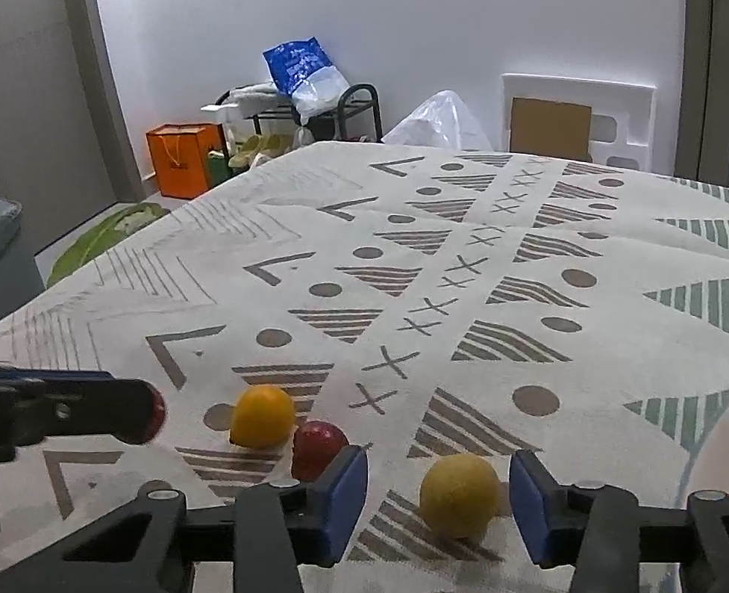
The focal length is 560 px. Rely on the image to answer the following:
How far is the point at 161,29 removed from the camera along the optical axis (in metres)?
2.25

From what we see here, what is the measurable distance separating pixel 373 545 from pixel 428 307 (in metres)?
0.13

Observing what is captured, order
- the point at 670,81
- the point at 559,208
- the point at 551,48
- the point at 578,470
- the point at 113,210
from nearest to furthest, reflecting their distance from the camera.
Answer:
the point at 578,470 → the point at 559,208 → the point at 670,81 → the point at 551,48 → the point at 113,210

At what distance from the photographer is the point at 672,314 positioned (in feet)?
0.78

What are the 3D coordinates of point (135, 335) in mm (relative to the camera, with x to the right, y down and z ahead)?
(-130, 20, 295)

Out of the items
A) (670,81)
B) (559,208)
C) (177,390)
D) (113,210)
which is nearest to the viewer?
(177,390)

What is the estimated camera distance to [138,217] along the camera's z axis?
246.2 cm

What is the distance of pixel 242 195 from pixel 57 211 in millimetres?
2451

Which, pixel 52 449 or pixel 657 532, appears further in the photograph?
pixel 52 449

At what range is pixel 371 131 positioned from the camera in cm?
190.9

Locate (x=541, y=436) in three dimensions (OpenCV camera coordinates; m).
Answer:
(0.065, 0.052, 0.196)

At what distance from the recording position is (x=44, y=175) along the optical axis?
231.6 centimetres

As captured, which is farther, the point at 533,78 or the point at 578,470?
the point at 533,78

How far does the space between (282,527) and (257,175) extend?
1.460 ft

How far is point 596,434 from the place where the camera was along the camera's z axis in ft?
0.62

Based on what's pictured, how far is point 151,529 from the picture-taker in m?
0.08

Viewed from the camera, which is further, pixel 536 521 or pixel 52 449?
pixel 52 449

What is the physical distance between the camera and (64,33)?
2180 mm

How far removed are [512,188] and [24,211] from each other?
8.445 feet

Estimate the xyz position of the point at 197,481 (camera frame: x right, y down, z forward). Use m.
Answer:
(-0.069, 0.072, 0.208)

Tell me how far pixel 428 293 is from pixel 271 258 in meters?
0.11

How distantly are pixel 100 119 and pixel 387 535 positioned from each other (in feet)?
9.17

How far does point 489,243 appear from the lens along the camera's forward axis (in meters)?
0.32
